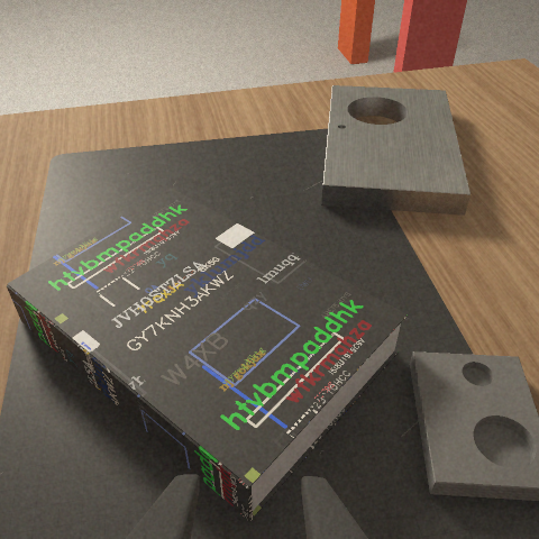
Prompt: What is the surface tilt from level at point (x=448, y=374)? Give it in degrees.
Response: 0

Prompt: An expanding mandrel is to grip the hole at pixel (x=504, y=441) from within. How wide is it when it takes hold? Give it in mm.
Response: 28

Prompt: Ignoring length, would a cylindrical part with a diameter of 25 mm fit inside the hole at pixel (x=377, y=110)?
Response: yes

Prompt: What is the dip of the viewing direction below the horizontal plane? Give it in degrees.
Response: 42

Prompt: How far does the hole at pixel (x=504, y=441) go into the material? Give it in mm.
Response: 8

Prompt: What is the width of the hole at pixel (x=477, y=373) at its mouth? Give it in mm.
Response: 16

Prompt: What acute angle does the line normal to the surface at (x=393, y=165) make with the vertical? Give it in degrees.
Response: 0

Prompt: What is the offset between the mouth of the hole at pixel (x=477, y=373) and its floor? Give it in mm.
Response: 5

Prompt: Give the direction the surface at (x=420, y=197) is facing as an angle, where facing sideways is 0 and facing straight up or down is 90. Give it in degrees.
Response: 2

